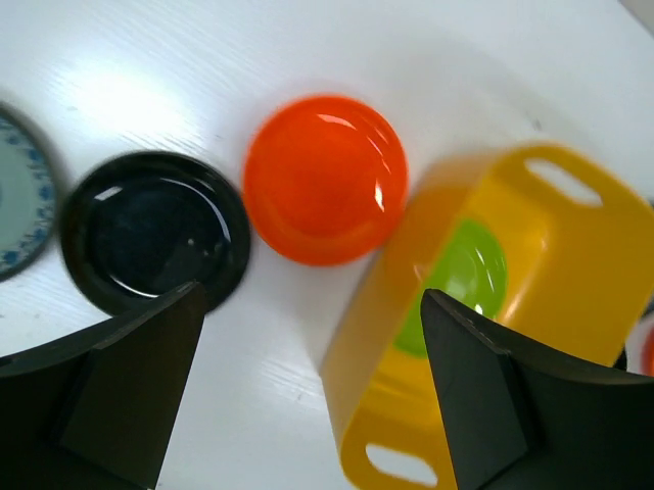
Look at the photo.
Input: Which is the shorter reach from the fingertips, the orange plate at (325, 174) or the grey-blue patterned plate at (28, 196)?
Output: the orange plate
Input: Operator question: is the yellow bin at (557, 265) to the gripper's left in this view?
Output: no
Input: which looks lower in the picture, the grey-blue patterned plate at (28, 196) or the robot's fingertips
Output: the robot's fingertips
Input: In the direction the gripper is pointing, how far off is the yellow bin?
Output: 7.1 inches
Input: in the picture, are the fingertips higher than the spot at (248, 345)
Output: yes
